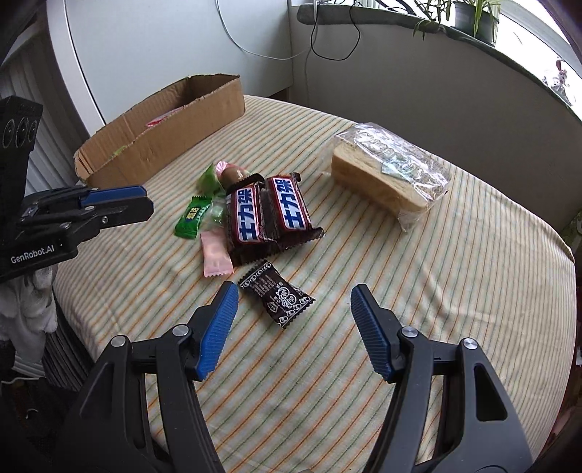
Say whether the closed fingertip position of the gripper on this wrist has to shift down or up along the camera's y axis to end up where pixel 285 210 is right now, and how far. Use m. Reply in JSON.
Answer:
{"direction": "up", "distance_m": 0.052}

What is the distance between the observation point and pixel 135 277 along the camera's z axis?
6.40 inches

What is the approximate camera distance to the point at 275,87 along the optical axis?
642mm

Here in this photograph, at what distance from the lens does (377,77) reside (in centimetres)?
49.8

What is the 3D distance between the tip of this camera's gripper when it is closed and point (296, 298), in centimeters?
1.5

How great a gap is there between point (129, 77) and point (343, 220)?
0.481 m

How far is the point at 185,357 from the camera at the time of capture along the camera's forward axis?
2.45 inches

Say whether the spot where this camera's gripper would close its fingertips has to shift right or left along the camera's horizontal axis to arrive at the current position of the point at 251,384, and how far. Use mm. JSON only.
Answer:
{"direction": "left", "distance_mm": 27}

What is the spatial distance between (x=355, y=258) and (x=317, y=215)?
5.1 cm

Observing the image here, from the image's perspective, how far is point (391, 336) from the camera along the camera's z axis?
0.071m

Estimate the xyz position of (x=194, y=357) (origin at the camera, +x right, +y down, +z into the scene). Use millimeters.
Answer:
(-34, 44, 63)

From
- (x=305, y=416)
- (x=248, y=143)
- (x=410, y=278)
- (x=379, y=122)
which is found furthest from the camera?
(x=379, y=122)

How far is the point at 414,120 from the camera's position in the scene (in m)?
0.522

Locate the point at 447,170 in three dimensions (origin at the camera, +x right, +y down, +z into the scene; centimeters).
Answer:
(15.8, -6.1, 18.4)

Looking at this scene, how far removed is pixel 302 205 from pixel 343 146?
77mm

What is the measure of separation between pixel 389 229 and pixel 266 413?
171 mm

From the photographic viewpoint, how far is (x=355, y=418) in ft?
0.328

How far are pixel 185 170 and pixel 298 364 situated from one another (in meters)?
0.237

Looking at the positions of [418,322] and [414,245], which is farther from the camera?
[414,245]

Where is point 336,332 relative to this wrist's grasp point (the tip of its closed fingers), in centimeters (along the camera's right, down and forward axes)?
(2.8, 3.1, 0.7)

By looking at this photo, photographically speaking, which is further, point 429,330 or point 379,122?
point 379,122

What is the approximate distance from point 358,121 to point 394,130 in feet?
0.406

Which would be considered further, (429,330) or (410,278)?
(410,278)

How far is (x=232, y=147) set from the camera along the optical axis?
0.260m

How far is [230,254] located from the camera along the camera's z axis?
16.9 centimetres

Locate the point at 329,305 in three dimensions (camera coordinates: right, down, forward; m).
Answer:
(0.025, 0.052, 0.147)

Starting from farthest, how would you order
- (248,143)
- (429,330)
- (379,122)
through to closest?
(379,122)
(248,143)
(429,330)
